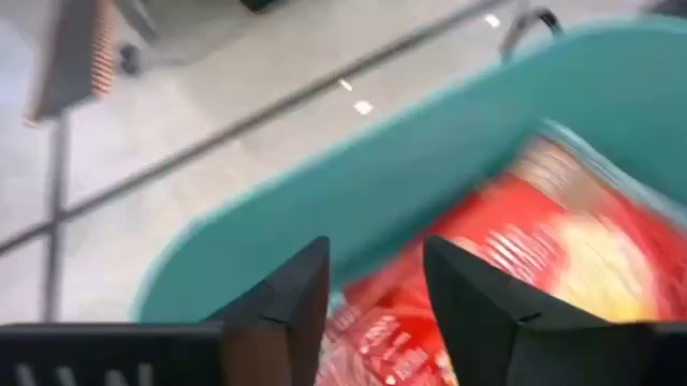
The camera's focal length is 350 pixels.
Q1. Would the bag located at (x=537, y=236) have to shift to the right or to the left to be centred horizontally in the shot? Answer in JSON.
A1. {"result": "left"}

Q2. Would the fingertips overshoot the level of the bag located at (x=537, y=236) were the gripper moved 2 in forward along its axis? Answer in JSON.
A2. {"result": false}

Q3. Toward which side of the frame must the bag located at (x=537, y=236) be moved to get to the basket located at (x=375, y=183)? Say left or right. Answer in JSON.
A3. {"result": "left"}

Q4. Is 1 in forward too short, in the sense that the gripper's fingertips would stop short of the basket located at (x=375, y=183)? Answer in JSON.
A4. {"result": true}

